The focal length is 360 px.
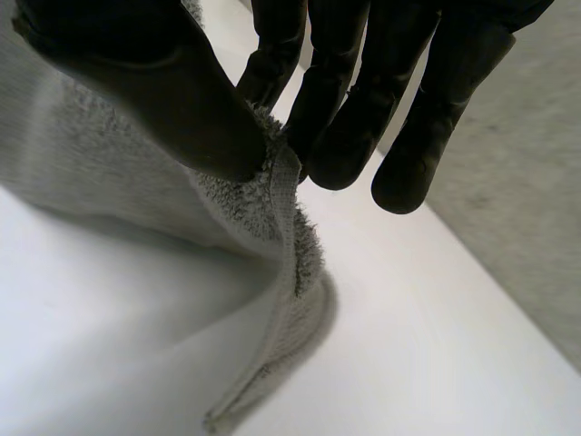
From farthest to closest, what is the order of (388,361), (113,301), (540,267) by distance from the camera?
1. (540,267)
2. (388,361)
3. (113,301)

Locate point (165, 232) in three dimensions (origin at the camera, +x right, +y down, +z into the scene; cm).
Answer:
(-9.6, 1.4, 28.3)

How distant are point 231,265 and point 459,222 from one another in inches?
19.17

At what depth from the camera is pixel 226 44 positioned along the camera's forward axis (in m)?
0.65

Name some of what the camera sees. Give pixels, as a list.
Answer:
- stitched hem (289, 228)

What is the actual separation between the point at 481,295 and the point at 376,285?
0.24 meters

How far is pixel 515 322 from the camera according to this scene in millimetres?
545

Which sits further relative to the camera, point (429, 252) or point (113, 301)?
point (429, 252)

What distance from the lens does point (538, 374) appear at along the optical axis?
48.0 cm

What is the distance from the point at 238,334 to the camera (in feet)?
0.88

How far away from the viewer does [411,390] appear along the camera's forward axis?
1.083 ft

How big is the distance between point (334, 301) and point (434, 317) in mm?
155

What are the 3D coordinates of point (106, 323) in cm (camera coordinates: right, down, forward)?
(-11.6, 7.0, 22.7)

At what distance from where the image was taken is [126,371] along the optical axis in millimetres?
215

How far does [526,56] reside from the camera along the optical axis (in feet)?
1.75

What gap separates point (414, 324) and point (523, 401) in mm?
168

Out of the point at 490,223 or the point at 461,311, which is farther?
the point at 490,223

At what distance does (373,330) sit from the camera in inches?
14.04
